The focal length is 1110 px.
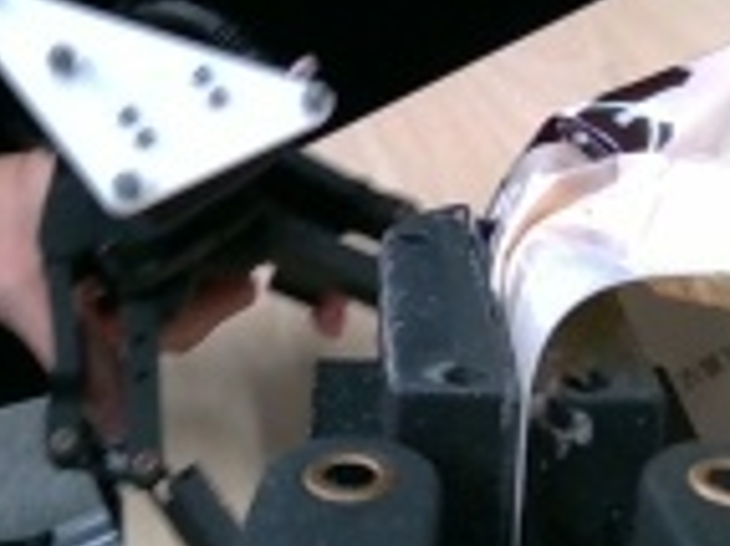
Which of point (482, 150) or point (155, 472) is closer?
point (155, 472)

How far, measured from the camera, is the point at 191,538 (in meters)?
0.295

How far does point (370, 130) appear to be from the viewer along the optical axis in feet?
1.805

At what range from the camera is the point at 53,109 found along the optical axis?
10.09 inches

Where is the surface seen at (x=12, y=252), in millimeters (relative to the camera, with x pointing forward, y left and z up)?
(346, 110, 7)

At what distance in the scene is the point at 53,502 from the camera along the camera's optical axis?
1.416 meters

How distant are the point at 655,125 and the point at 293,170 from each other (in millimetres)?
229

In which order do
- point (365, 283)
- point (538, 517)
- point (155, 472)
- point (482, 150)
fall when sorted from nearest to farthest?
1. point (538, 517)
2. point (155, 472)
3. point (365, 283)
4. point (482, 150)

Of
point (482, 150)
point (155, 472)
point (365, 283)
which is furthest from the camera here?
point (482, 150)

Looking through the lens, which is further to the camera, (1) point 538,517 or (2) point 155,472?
(2) point 155,472

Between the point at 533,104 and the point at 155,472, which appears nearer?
the point at 155,472

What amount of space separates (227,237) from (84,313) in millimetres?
45

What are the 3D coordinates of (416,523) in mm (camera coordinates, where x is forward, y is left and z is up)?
(67, -3, -15)

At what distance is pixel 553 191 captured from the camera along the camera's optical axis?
103mm

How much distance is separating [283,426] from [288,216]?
0.103 meters

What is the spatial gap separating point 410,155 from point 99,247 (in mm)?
235

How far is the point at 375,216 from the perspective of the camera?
336mm

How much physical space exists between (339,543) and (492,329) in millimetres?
29

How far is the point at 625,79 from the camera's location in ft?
1.603

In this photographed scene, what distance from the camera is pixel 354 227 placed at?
336 millimetres

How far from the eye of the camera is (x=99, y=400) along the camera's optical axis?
0.302 meters

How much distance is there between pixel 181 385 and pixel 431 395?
0.377 m

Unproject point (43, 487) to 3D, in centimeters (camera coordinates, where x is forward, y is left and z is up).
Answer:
(144.8, 41.5, -27.5)
